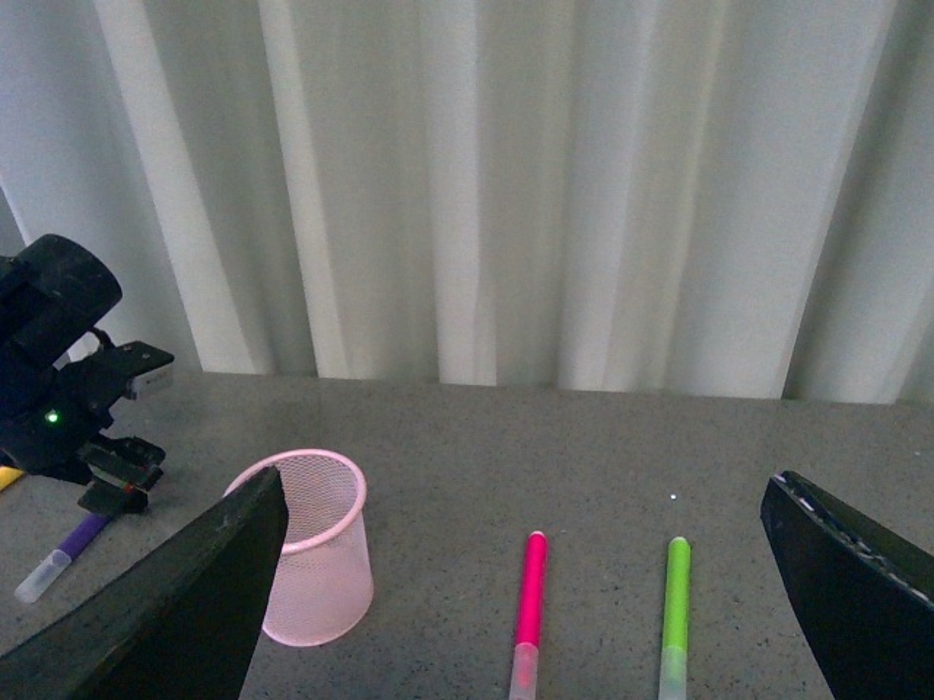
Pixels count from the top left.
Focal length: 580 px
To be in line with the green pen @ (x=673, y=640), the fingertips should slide 12.3 cm right.
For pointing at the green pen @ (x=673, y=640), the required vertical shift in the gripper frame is down.
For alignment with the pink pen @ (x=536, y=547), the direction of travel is right.
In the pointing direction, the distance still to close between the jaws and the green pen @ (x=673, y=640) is 15.3 cm.
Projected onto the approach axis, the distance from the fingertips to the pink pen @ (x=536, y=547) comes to 23.3 cm.
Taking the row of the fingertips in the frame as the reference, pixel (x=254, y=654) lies below it.
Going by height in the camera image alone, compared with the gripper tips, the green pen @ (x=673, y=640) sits lower.
